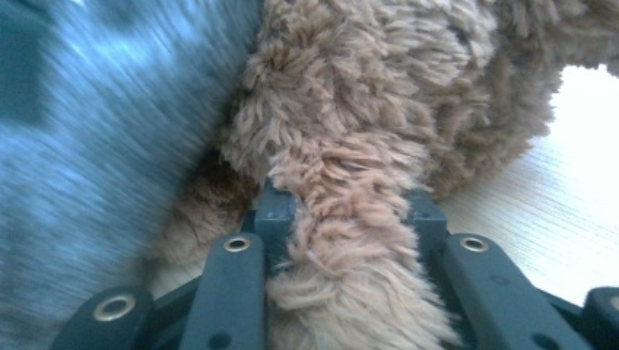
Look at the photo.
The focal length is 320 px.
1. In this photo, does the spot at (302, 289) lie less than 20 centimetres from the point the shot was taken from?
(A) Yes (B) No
A
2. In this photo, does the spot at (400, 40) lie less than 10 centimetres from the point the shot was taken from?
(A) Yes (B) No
A
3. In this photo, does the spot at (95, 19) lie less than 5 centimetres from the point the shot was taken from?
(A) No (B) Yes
A
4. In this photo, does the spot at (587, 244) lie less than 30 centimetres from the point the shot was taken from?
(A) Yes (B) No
A
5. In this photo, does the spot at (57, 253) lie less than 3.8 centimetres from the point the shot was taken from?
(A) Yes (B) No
B
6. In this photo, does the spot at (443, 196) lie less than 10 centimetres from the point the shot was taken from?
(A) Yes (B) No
B
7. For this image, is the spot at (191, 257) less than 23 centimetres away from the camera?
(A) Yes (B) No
A
